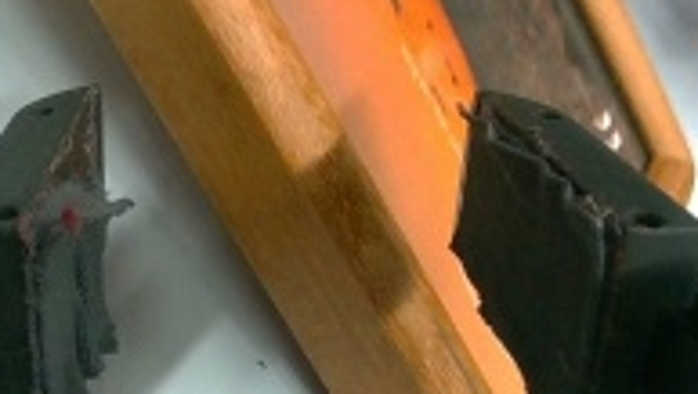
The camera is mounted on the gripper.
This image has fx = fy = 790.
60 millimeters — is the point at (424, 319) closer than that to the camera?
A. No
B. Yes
A
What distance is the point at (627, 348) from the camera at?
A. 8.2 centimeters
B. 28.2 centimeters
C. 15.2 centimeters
A
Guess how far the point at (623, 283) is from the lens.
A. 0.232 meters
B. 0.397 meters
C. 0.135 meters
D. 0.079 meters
D
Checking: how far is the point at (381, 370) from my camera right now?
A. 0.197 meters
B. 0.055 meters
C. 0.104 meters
C
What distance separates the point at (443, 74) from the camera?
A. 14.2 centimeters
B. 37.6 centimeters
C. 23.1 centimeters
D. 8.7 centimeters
A
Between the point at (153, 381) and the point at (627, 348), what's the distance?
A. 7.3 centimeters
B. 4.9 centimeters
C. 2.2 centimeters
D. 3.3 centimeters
A
